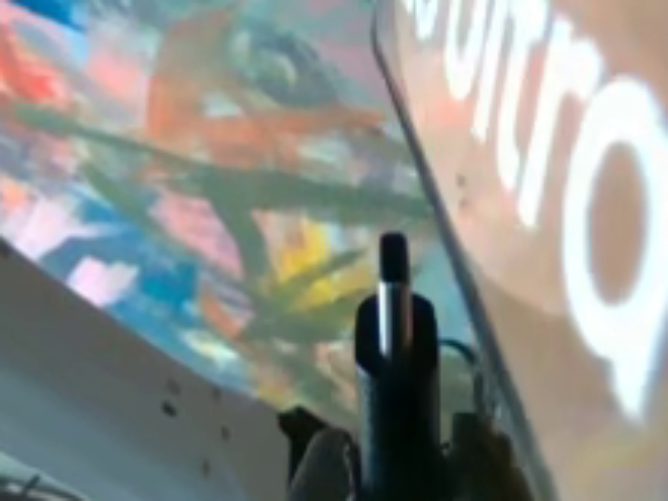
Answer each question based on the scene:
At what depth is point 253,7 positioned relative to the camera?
3.111 feet

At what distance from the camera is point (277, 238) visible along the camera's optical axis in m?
1.25

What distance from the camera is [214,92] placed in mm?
1052

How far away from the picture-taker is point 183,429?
1.285 ft

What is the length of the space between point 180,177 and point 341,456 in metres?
1.11

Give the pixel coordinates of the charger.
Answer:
(393, 350)

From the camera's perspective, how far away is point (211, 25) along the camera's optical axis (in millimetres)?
973

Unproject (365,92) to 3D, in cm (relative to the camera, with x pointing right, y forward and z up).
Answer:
(3.5, 103.0, 16.8)

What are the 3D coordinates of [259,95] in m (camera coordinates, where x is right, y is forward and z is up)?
(-0.078, 1.046, 0.167)

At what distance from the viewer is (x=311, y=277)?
1.31 metres

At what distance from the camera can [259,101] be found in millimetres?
1055

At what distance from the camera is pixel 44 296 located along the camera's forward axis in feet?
1.18
